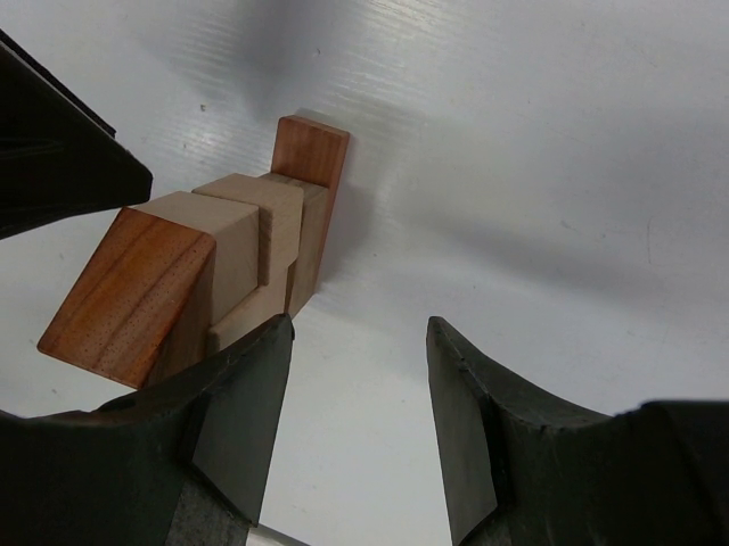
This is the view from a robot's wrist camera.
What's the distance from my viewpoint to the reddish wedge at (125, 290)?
Around 11.5cm.
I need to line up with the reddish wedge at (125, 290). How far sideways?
That's 5.8cm to the left.
